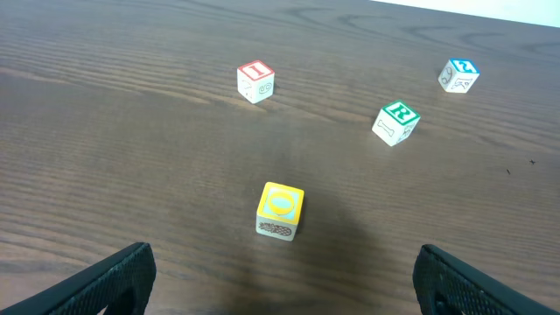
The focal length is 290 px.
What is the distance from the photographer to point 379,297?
0.654 ft

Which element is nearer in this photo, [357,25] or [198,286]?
[198,286]

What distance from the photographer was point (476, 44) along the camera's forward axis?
1.505 feet

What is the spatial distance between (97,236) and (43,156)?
10.2 centimetres

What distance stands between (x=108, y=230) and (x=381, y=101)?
0.997 feet

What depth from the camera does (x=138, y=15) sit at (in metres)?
0.413

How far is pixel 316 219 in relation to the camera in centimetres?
23.3

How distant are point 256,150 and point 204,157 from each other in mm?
49

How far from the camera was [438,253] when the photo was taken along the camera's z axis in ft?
0.275

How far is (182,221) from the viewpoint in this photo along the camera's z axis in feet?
0.722

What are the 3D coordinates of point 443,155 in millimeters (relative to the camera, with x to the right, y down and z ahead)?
(167, -3, 293)

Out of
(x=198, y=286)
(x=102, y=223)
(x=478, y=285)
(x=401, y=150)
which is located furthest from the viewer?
(x=401, y=150)

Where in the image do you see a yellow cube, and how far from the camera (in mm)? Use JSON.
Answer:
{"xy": [280, 211], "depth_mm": 200}

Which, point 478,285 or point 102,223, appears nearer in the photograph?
point 478,285

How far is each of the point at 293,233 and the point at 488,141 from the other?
257 mm

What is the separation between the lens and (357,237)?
0.744 feet

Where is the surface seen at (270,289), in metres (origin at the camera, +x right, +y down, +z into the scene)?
(-0.008, 0.091, 0.196)

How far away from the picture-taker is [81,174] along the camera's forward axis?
0.780 feet
